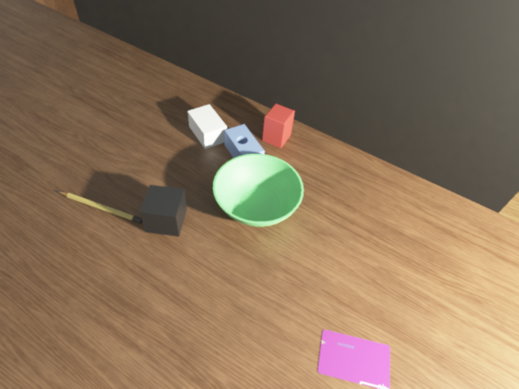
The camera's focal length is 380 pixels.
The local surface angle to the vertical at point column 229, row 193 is 46 deg.
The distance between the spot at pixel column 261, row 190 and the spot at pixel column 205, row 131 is 14.2 cm.
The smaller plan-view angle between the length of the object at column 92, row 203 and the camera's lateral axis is 20 deg.
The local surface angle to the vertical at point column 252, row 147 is 90 deg.
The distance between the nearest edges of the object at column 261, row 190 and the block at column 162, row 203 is 4.2 cm.
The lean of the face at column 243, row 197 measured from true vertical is 88 deg.
